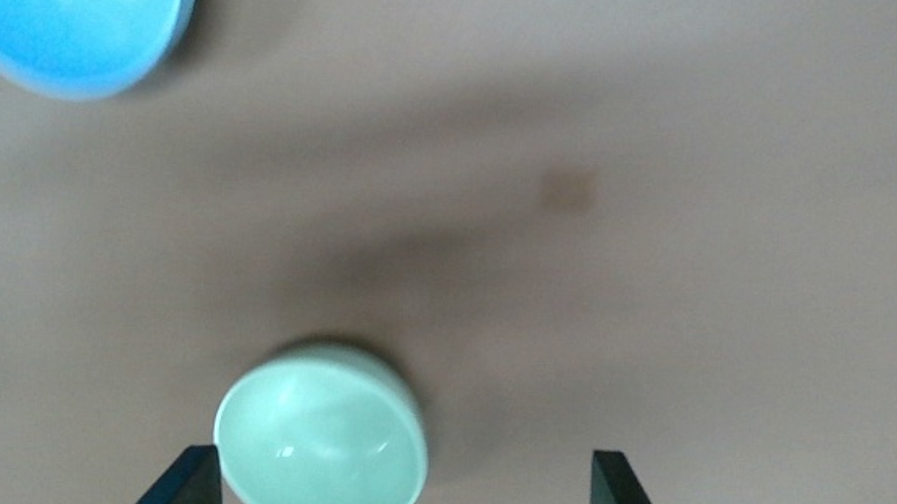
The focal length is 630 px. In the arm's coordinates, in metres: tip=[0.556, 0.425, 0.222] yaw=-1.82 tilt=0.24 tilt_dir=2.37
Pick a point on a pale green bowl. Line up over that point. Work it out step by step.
Pale green bowl: pixel (320, 441)
Where the gripper would land: (476, 212)
Error right in the picture ≈ -0.100 m
Error up in the picture ≈ -0.153 m
Picture right, in the arm's axes = (cos(yaw), sin(yaw)) = (cos(-1.82), sin(-1.82)) = (-0.247, -0.969)
Picture up, in the arm's axes = (-sin(yaw), cos(yaw)) = (0.969, -0.247)
Move = error right * picture right + error up * picture up = -0.100 * (-0.247, -0.969) + (-0.153) * (0.969, -0.247) = (-0.124, 0.135) m
New position = tip + move = (0.556, 0.425) + (-0.124, 0.135) = (0.432, 0.560) m
Distance to move = sqrt((-0.124)^2 + 0.135^2) = 0.183 m
Lined up to begin with (within 0.02 m)? 0.183 >= 0.02, so no
